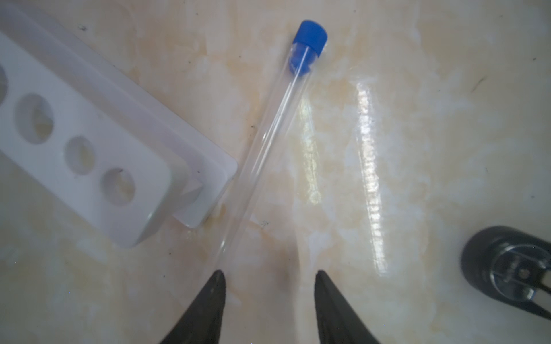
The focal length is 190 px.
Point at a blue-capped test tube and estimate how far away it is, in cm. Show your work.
Location: (310, 38)
Edges: (208, 275), (317, 23)
Size in the image = √((317 − 208)² + (275 − 23)²) = 275 px
True size ≈ 14.9 cm
Distance = focal length × true size / size in the image = 190 × 14.9 / 275 = 10.3 cm
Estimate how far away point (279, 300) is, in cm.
12.1
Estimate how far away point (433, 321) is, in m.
0.114
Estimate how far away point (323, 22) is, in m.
0.105
